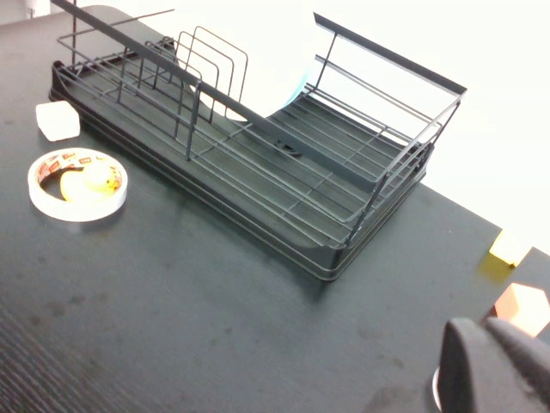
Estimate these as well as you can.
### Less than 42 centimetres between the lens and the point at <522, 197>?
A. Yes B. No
B. No

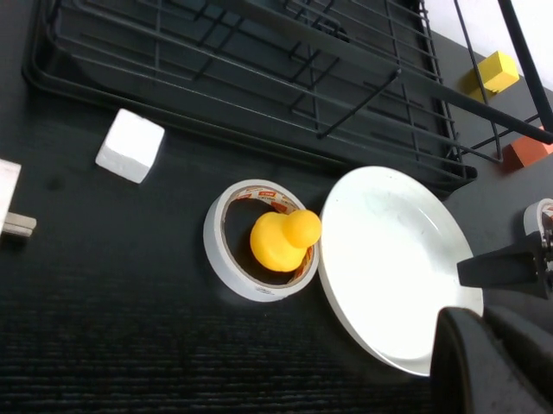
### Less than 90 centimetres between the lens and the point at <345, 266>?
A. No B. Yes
B. Yes

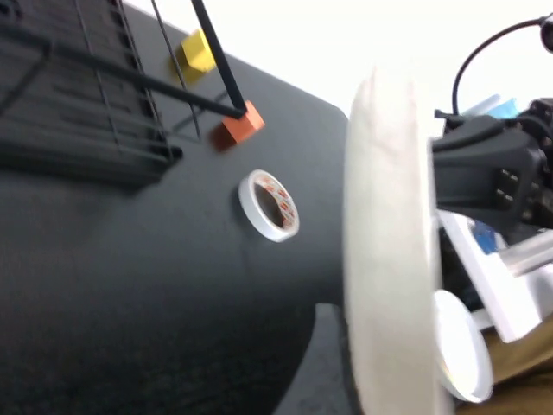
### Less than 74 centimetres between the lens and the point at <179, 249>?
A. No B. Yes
B. Yes

